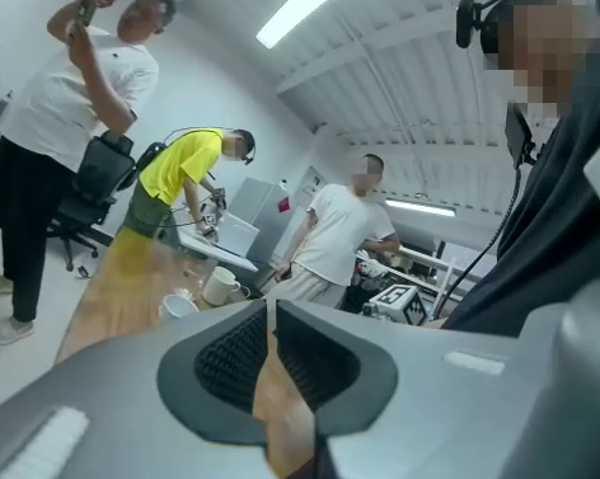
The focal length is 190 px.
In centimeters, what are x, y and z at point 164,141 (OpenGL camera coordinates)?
(-140.9, 99.3, -152.1)

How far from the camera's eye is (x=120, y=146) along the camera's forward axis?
117.6cm

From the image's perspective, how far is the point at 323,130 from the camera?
266.2 centimetres

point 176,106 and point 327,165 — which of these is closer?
point 176,106

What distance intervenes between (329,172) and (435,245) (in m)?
3.02

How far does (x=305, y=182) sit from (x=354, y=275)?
1.47 m

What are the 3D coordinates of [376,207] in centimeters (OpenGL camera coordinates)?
(52.4, 20.3, -126.6)

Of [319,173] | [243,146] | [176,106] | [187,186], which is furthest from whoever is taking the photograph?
[319,173]

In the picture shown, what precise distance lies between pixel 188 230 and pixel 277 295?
2.531 ft

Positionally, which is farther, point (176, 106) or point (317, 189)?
point (317, 189)

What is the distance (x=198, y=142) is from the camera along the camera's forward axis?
1.03 m

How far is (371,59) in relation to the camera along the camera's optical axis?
1.16 meters

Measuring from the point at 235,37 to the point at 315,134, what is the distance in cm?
181.3

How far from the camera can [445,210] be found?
259.1 centimetres

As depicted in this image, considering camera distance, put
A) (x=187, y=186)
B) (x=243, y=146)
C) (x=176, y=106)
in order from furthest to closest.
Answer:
(x=176, y=106) > (x=243, y=146) > (x=187, y=186)

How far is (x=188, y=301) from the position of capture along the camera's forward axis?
37.6cm

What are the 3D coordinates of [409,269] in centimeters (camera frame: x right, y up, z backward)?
(214.9, -64.2, -363.7)

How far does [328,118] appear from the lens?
2.56 metres

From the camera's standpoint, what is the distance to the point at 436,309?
274.9cm

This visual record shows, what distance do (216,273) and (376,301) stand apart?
55.0cm

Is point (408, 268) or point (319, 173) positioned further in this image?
point (408, 268)

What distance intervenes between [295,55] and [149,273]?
253.1cm

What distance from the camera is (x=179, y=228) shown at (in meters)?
1.17
